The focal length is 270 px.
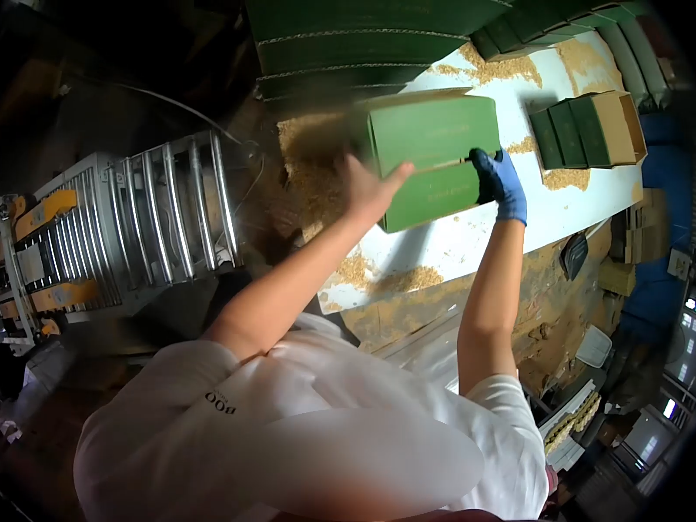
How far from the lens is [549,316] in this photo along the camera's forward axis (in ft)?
6.600

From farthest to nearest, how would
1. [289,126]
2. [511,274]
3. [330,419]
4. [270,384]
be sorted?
[289,126] > [511,274] > [270,384] > [330,419]

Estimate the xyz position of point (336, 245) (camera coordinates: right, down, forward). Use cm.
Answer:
(-1.6, -2.2, 36.5)

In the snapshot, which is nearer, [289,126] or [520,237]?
[520,237]

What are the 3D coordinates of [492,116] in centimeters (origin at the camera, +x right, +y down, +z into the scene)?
(25.5, -24.3, 36.0)

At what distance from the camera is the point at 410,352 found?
4.857 feet

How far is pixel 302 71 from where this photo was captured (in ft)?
0.885

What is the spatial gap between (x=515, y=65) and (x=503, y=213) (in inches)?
25.81

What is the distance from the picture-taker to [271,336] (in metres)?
0.353

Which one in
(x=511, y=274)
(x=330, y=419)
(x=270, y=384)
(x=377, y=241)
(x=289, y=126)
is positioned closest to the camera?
(x=330, y=419)

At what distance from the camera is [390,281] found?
2.140 ft

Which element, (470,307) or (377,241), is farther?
(377,241)

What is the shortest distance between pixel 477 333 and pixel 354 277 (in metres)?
0.326

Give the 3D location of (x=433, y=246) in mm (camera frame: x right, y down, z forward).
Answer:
(217, -35, 654)

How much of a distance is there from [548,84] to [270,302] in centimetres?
116.4

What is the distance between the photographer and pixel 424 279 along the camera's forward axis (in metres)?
0.660

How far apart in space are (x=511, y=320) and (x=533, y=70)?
908 millimetres

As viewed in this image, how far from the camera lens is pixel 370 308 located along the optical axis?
5.061 ft

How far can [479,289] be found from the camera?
1.327 ft

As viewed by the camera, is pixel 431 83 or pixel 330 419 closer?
pixel 330 419

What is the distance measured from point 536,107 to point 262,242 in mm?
1362

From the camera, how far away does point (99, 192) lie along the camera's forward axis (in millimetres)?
496

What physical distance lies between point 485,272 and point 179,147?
0.790 metres
